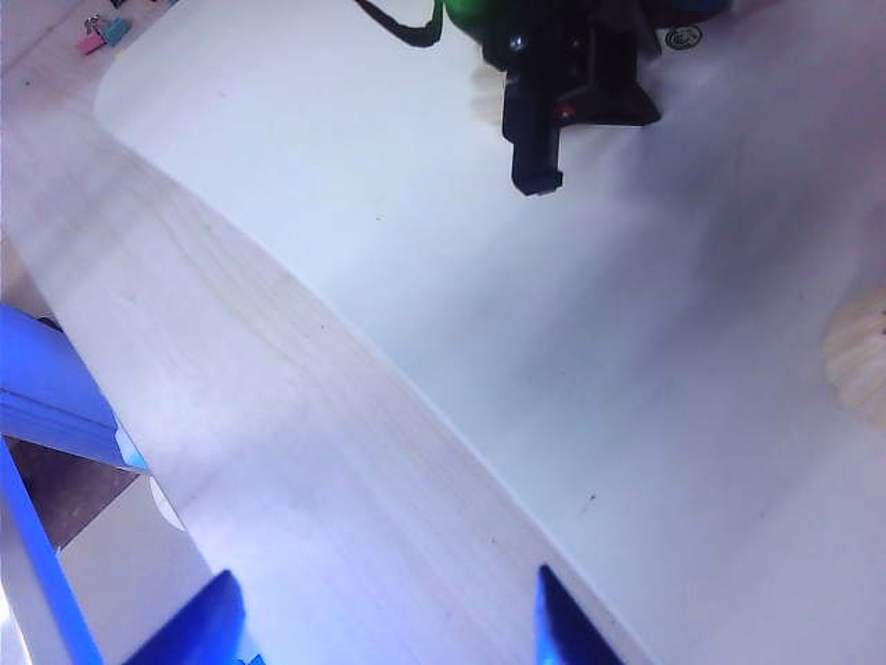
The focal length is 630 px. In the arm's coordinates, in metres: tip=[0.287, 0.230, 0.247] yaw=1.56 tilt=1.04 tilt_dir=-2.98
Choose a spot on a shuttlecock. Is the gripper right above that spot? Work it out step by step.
Shuttlecock: pixel (856, 333)
Spot straight below the gripper: (552, 624)
Gap right in the image ~ 0.125 m
Gap up in the image ~ 0.104 m
Image right, in the arm's axes = (cos(yaw), sin(yaw)) = (cos(1.56), sin(1.56)) = (0.011, 1.000)
Image up, in the arm's axes = (-sin(yaw), cos(yaw)) = (-1.000, 0.011)
Move = gap right * image right + gap up * image up = 0.125 * (0.011, 1.000) + 0.104 * (-1.000, 0.011) = (-0.103, 0.126) m
Goal = tip + move = (0.287, 0.230) + (-0.103, 0.126) = (0.184, 0.356) m
Length of the move = sqrt((-0.103)**2 + 0.126**2) = 0.163 m
Lined up (within 0.02 m)? 0.163 >= 0.02, so no
